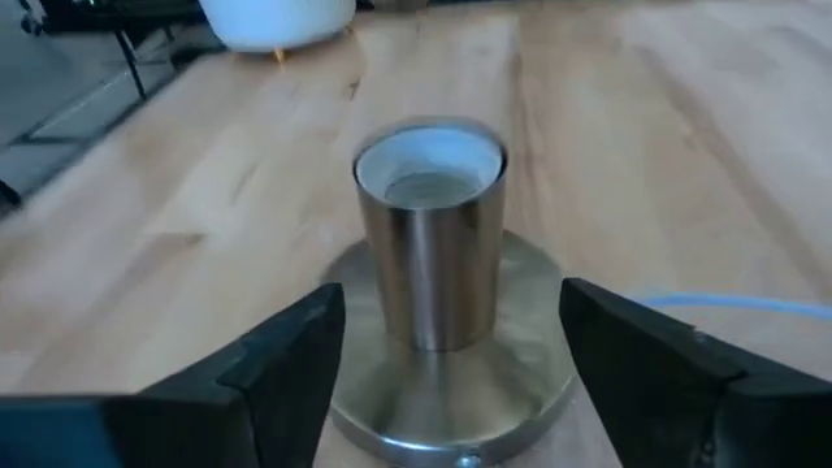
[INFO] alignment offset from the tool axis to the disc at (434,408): Left by 0.5 centimeters / down by 4.5 centimeters.
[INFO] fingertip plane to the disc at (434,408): 1.3 centimeters.
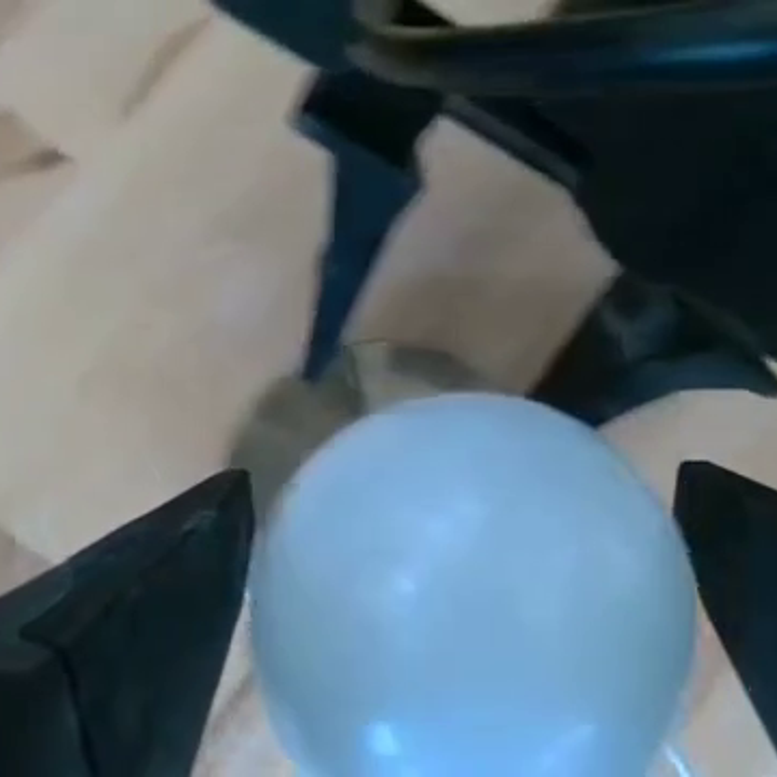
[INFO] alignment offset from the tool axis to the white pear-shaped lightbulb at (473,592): Left by 0.1 centimeters / down by 0.4 centimeters.
